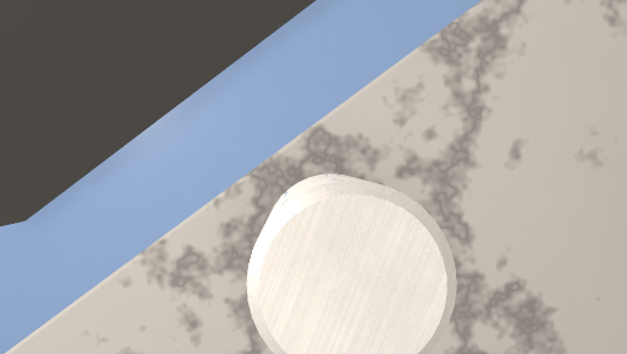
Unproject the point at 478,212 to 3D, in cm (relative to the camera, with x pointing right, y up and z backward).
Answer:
(8.4, -1.8, -30.4)

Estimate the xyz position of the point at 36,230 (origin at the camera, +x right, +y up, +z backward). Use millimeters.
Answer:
(-495, -96, -1032)

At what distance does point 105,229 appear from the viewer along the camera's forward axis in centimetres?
103.5

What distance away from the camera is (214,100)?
3.398 ft

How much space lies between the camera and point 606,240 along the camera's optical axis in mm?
306

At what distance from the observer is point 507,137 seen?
304 mm

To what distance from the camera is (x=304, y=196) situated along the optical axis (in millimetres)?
182

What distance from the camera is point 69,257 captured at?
1035mm

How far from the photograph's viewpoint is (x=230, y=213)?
30.0 cm

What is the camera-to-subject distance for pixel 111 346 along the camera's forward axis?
0.985 ft

